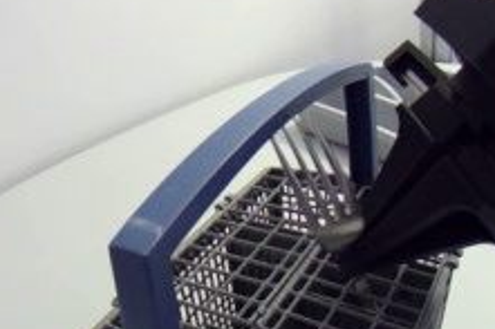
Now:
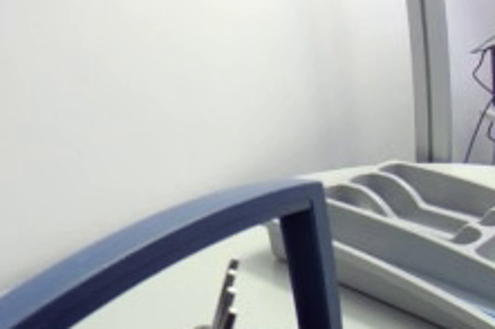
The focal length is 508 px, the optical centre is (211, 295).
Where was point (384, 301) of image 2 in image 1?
hidden
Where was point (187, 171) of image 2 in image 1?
[214, 59]
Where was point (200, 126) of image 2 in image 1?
[226, 20]
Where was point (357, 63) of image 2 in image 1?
out of view
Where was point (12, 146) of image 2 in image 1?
[64, 36]
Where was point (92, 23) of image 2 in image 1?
out of view
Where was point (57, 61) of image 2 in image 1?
out of view
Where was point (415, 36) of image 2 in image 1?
out of view
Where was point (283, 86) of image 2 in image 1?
out of view
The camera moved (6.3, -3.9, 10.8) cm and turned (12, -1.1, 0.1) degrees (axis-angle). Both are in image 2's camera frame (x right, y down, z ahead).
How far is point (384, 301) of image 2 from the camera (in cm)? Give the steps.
Match in image 1: hidden, so can't triangulate
Depth ≈ 47.7 cm
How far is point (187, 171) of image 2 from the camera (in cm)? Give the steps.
Match in image 1: (214, 59)
Lens distortion: too large to triangulate
Depth ≈ 82.6 cm
